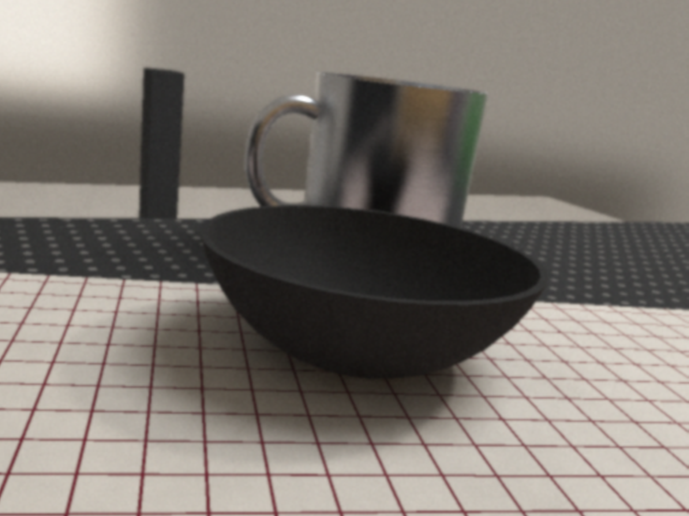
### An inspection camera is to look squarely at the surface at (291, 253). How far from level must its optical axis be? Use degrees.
Roughly 35°

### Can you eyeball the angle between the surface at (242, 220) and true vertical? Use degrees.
Roughly 19°

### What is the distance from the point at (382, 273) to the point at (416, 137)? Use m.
Roughly 0.084 m

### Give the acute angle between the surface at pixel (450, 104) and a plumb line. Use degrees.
Roughly 1°

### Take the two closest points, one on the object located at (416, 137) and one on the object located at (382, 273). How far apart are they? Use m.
Roughly 0.044 m

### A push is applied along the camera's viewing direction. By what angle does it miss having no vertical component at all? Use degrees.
Roughly 15°

